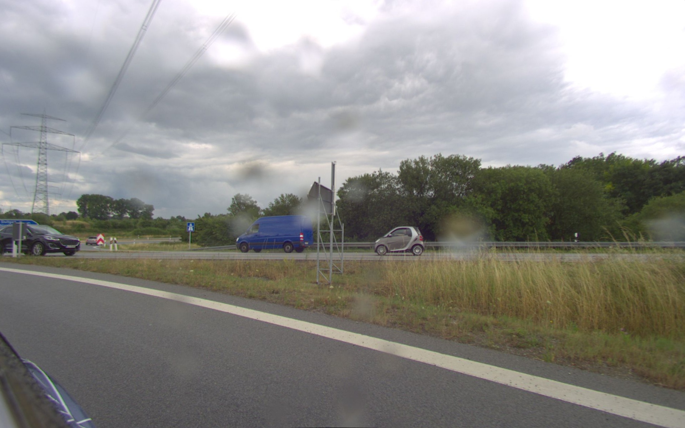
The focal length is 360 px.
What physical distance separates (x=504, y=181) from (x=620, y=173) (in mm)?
44405

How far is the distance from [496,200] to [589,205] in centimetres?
925

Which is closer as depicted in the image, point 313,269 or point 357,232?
point 313,269

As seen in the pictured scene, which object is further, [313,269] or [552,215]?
[552,215]

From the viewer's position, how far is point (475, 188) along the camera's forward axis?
36.0 m

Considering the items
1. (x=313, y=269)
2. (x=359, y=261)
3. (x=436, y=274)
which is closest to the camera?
(x=436, y=274)

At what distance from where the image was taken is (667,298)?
237 inches

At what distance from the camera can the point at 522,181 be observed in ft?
113

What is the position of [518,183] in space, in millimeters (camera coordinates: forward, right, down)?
(35670, 18170, -2812)

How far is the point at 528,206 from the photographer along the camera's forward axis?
34.6 meters

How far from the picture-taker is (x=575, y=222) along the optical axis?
34396 mm

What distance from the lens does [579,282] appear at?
760 cm

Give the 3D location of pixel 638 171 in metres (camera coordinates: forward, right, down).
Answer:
(62.03, 52.58, -7.02)

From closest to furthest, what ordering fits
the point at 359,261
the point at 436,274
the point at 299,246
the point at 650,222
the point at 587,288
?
the point at 587,288
the point at 436,274
the point at 359,261
the point at 299,246
the point at 650,222

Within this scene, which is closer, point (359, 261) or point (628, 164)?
point (359, 261)

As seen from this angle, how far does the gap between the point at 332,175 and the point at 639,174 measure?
243 ft

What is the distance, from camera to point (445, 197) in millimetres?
36097

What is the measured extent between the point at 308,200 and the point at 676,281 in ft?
24.5

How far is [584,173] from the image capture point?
38532 millimetres

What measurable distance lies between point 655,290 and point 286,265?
936 cm

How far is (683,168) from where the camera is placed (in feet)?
191

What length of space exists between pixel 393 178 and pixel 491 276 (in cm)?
3017

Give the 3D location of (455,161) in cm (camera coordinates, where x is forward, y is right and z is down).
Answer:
(3698, 1233, -516)
